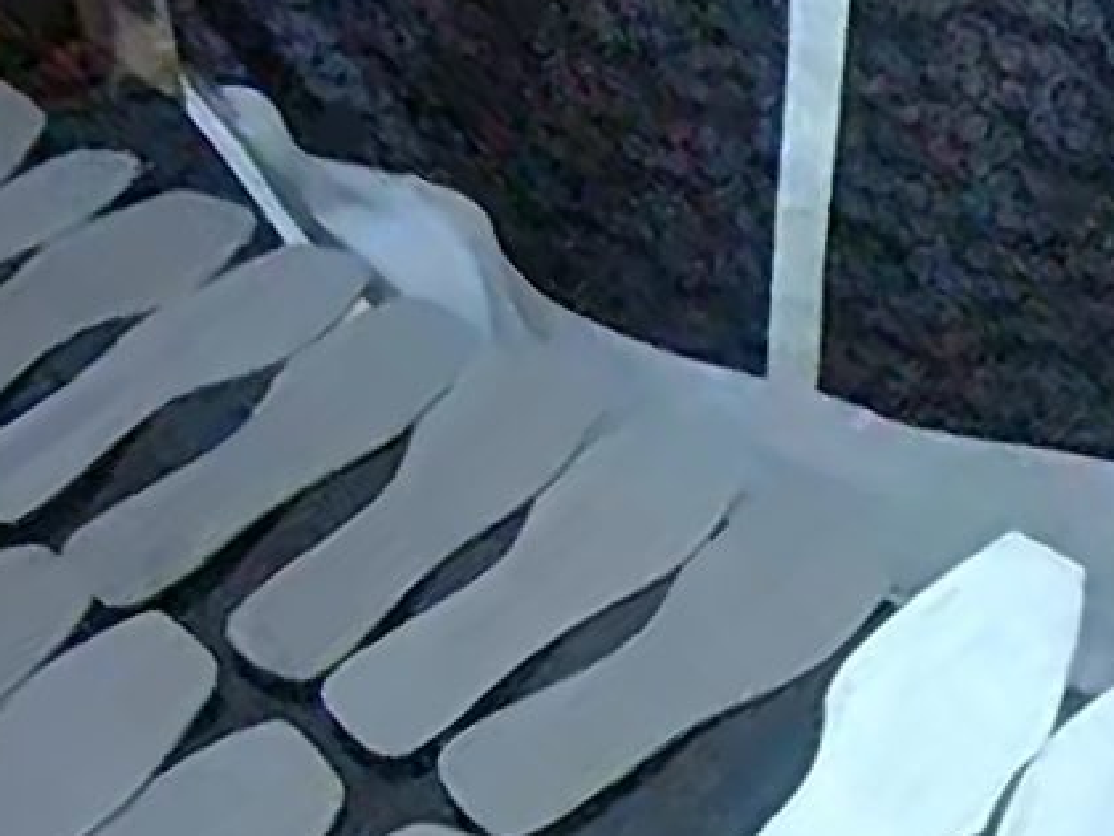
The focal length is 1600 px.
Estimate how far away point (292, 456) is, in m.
0.79
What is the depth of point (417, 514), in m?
0.76
